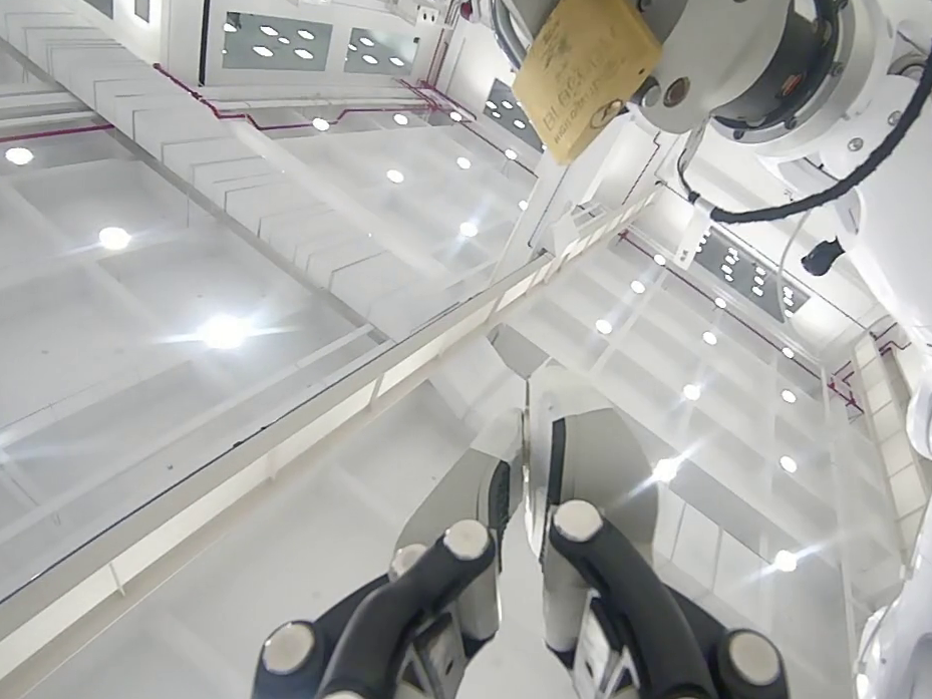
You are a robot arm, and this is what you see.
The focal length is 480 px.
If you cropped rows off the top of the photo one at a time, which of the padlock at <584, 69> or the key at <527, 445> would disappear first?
The padlock.
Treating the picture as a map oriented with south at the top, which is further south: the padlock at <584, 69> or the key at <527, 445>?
The padlock.
